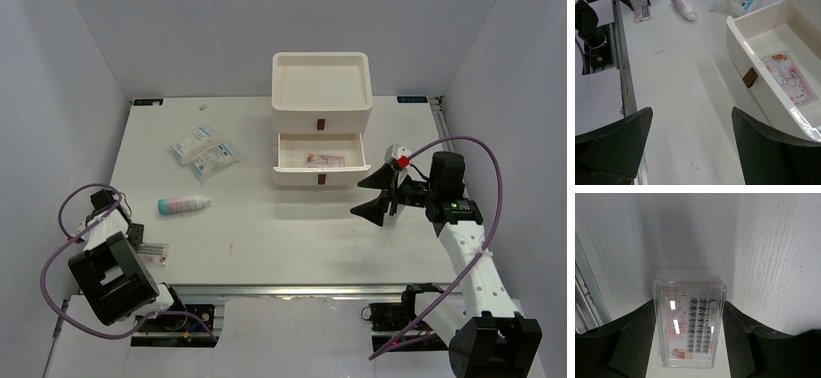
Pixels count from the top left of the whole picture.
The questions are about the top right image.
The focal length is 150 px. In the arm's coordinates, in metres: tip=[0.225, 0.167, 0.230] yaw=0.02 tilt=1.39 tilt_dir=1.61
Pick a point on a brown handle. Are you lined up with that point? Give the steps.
Brown handle: pixel (749, 77)
Going straight down, the gripper lands at: (704, 148)
Gap right in the image ≈ 0.088 m
Gap up in the image ≈ 0.098 m
Image right, in the arm's axes = (cos(yaw), sin(yaw)) = (cos(0.02), sin(0.02)) = (1.000, 0.020)
Image up, in the arm's axes = (-sin(yaw), cos(yaw)) = (-0.020, 1.000)
Move = gap right * image right + gap up * image up = 0.088 * (1.000, 0.020) + 0.098 * (-0.020, 1.000) = (0.086, 0.100) m
Goal = tip + move = (0.225, 0.167) + (0.086, 0.100) = (0.311, 0.267) m
Length of the move = sqrt(0.086^2 + 0.100^2) = 0.132 m
Lined up (within 0.02 m)? 0.132 >= 0.02, so no
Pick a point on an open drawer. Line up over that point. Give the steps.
Open drawer: pixel (755, 42)
Going straight down, the gripper lands at: (704, 148)
Gap right in the image ≈ 0.126 m
Gap up in the image ≈ 0.219 m
Image right, in the arm's axes = (cos(yaw), sin(yaw)) = (cos(0.02), sin(0.02)) = (1.000, 0.020)
Image up, in the arm's axes = (-sin(yaw), cos(yaw)) = (-0.020, 1.000)
Move = gap right * image right + gap up * image up = 0.126 * (1.000, 0.020) + 0.219 * (-0.020, 1.000) = (0.122, 0.222) m
Goal = tip + move = (0.225, 0.167) + (0.122, 0.222) = (0.347, 0.389) m
Length of the move = sqrt(0.122^2 + 0.222^2) = 0.253 m
Lined up before moving (within 0.02 m)? 0.253 >= 0.02, so no
